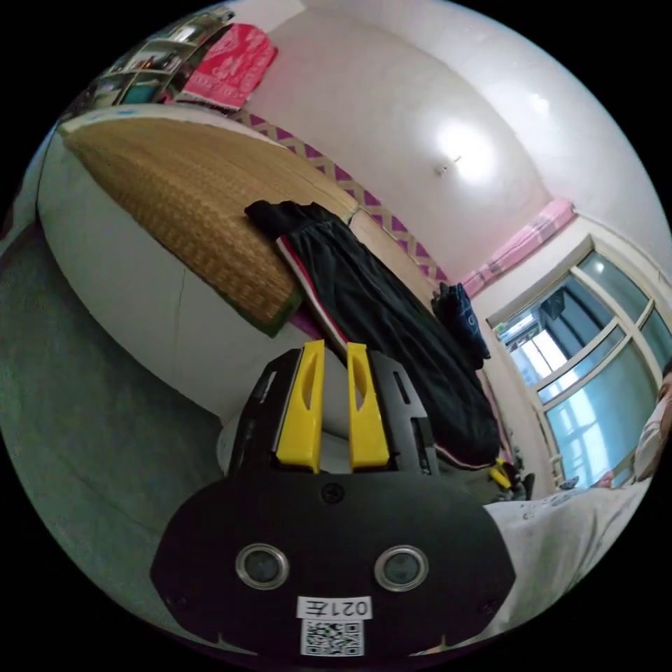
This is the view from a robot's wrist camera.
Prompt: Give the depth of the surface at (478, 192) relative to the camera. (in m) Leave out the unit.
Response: 1.442

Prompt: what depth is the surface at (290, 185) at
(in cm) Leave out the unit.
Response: 47.5

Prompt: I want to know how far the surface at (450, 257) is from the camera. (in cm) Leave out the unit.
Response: 202.7

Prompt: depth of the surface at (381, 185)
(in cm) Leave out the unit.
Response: 166.0

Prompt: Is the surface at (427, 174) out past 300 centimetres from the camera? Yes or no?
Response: no

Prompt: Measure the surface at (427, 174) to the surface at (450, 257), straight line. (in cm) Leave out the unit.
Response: 99.5

